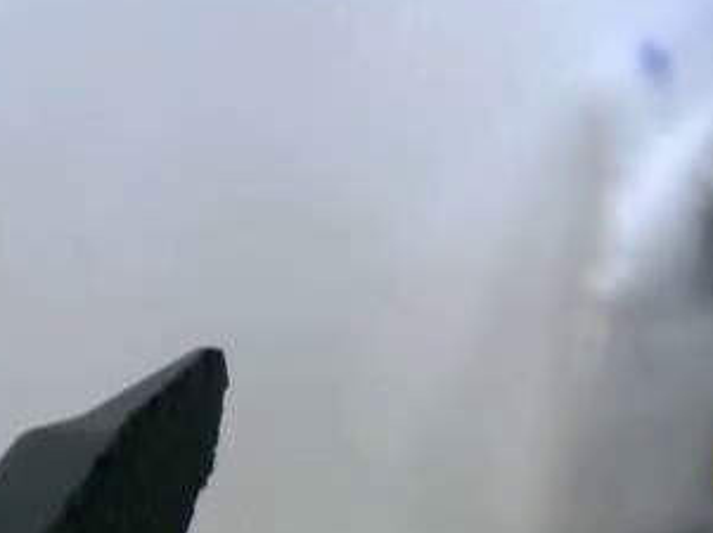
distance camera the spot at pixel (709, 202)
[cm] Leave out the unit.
36

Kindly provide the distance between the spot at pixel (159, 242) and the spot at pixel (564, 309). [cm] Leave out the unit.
22

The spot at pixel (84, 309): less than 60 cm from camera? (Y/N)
Y.

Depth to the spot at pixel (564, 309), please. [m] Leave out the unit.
0.43

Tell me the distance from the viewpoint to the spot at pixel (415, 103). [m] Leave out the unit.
0.41

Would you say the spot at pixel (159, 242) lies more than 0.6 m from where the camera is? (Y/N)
N.

